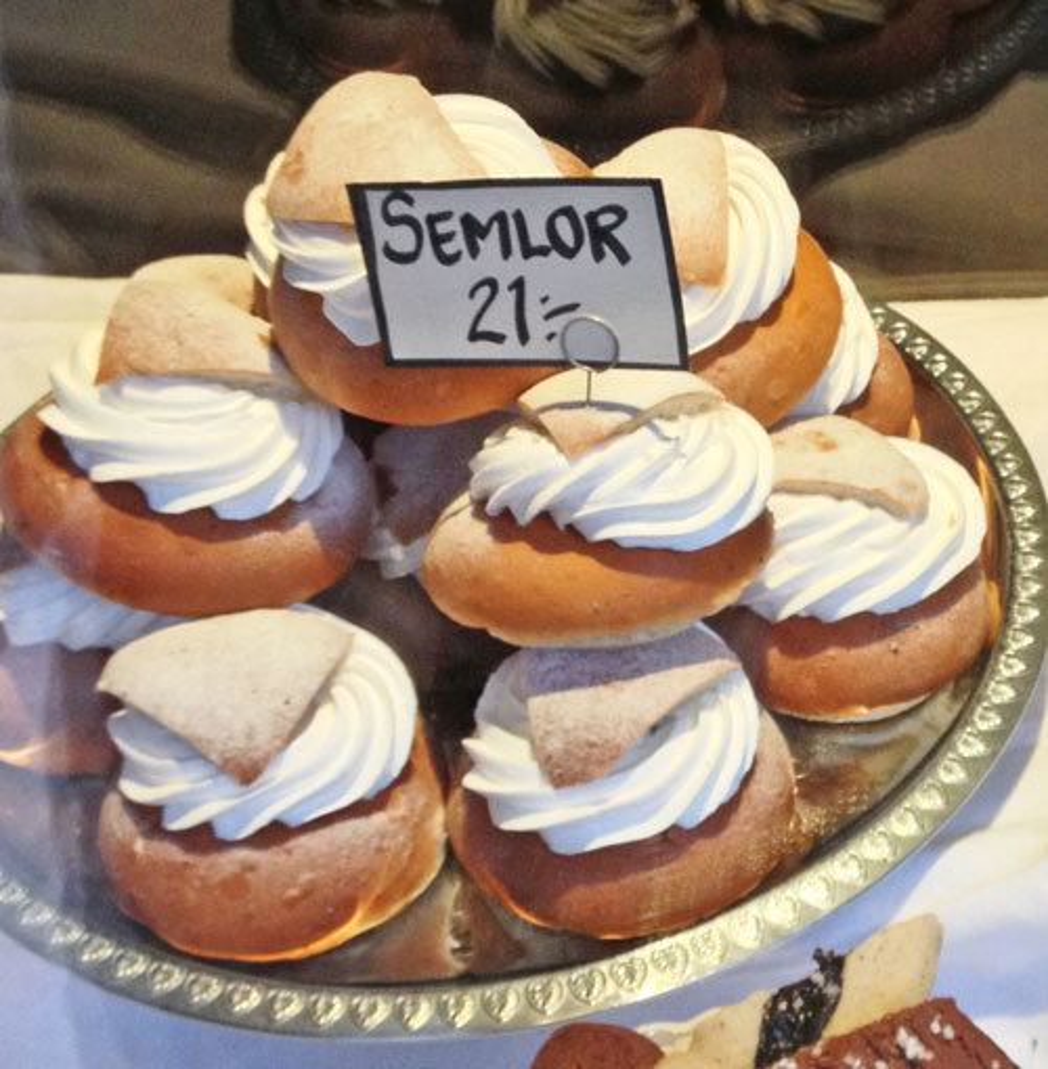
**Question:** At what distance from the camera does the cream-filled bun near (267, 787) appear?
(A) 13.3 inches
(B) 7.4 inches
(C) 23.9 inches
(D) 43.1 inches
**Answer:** (C) 23.9 inches

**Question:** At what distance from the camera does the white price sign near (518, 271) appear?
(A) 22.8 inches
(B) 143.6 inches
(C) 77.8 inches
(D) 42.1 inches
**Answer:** (A) 22.8 inches

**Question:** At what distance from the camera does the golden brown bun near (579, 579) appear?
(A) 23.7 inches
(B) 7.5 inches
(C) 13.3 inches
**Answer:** (A) 23.7 inches

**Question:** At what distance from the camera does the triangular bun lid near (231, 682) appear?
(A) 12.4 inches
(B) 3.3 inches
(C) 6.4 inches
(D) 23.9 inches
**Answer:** (D) 23.9 inches

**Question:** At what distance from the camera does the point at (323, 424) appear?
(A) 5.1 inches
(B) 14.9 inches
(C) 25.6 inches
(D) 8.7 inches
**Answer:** (C) 25.6 inches

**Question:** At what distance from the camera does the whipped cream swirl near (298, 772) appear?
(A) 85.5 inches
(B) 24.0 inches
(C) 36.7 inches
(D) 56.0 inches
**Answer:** (B) 24.0 inches

